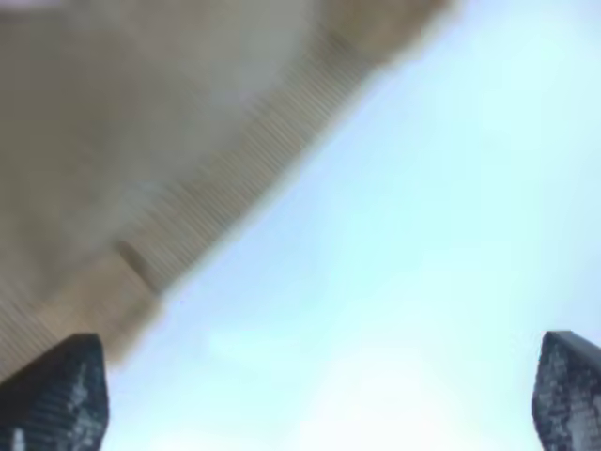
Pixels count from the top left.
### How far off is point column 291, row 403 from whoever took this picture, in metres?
0.216 m

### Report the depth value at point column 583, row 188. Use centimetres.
20.4 cm

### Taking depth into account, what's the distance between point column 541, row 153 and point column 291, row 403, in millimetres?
129 mm

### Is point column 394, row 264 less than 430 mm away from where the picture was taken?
Yes

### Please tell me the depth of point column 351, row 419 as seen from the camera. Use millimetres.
215 mm

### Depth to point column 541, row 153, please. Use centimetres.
20.4 cm

